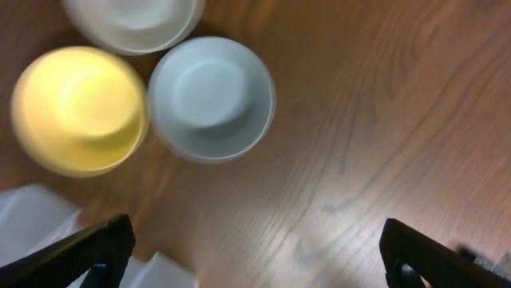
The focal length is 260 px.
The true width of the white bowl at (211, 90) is 0.140 meters.
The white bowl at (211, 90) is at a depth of 0.298 meters.
